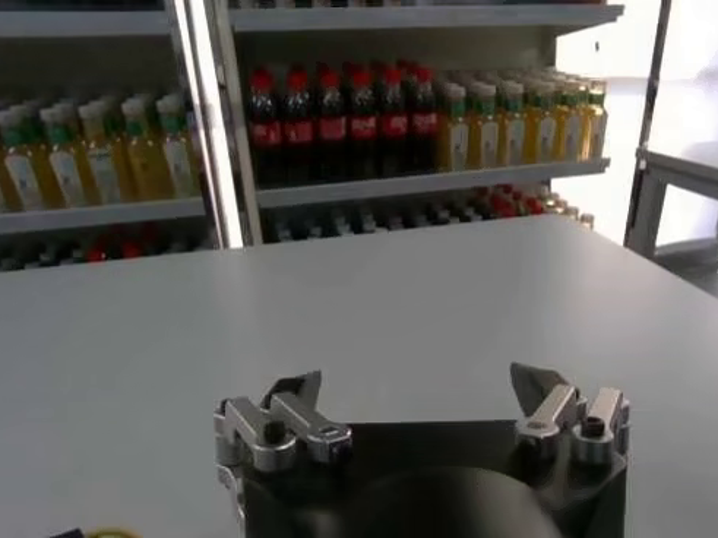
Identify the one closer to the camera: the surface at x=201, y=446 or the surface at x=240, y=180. The surface at x=201, y=446.
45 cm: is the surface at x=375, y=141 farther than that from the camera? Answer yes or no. Yes.
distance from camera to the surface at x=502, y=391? Approx. 31.1 cm.
